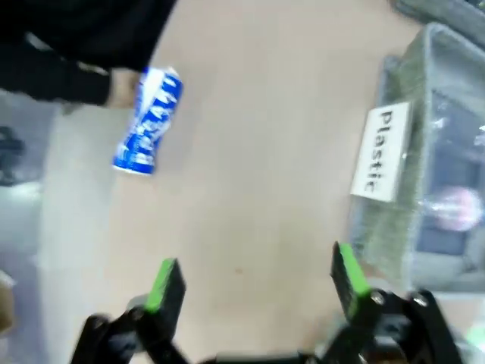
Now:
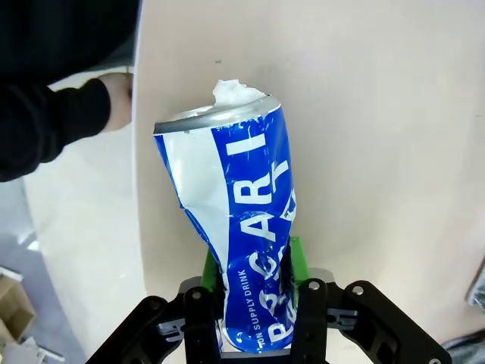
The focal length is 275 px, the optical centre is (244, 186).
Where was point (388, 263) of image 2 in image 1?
[255, 184]
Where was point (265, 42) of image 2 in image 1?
[197, 67]
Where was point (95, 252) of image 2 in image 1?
[87, 275]
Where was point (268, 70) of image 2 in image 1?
[196, 78]
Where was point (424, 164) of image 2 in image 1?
[272, 123]
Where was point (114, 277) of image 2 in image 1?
[99, 304]
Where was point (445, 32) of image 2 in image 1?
[286, 58]
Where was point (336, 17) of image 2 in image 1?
[227, 57]
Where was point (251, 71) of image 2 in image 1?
[189, 78]
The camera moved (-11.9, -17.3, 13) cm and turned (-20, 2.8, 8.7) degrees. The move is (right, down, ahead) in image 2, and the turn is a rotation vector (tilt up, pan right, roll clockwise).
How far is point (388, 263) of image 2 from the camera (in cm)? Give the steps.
Same point in image 1: (255, 184)
Lens distortion: too large to triangulate
Depth by eye ~ 18.0 cm
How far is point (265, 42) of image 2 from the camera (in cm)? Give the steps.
Same point in image 1: (197, 67)
Lens distortion: too large to triangulate
Depth by eye ~ 12.9 cm
